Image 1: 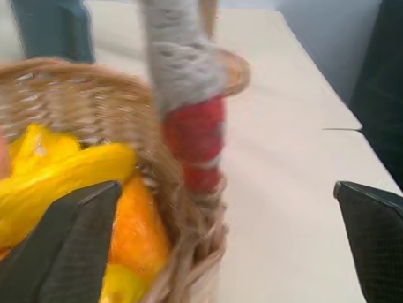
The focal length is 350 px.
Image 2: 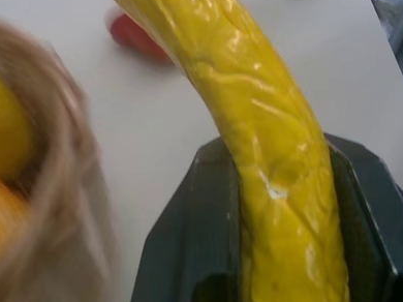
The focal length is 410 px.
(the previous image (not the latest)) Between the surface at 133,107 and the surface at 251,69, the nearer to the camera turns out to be the surface at 133,107.
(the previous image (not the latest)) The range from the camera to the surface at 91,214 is 7.8cm.
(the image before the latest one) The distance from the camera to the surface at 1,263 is 6.2cm.
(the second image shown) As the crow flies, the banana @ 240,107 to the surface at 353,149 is 2.2cm.
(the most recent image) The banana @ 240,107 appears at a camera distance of 7.3cm.
